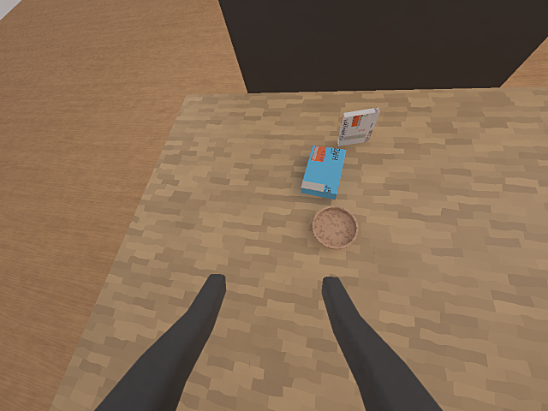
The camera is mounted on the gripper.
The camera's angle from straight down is 24°.
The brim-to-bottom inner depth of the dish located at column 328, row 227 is 1.0 centimeters.
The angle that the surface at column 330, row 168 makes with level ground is 0°.
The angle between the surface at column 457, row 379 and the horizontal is 0°.
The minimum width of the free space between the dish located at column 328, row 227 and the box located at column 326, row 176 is 1.4 centimeters.
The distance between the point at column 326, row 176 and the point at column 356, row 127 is 8.4 centimeters.
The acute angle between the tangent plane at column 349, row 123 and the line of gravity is 0°.
